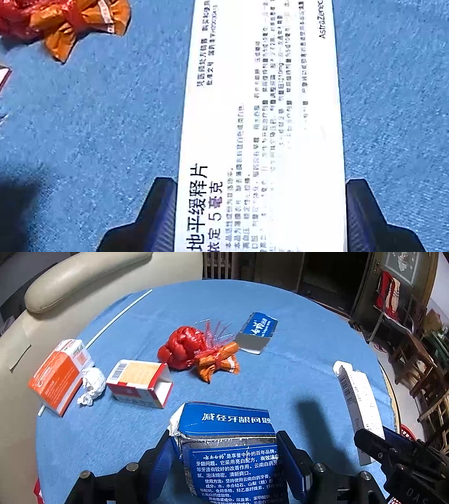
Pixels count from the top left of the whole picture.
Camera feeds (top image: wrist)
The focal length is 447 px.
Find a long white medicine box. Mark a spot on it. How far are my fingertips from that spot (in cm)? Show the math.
Where the fingertips would meet: at (258, 193), depth ≈ 12.9 cm
Long white medicine box: at (263, 140), depth ≈ 12.1 cm
Ahead = object depth − fingertip depth = 12.1 − 12.9 = -0.8 cm
Right of the fingertips ≈ 0.1 cm
Down from the fingertips ≈ -1.7 cm
Distance = √(ahead² + right² + down²) = √((-0.8)² + 0.1² + (-1.7)²) = 1.9 cm
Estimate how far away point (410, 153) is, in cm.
18.9
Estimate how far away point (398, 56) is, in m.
0.224
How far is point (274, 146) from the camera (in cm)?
11.9
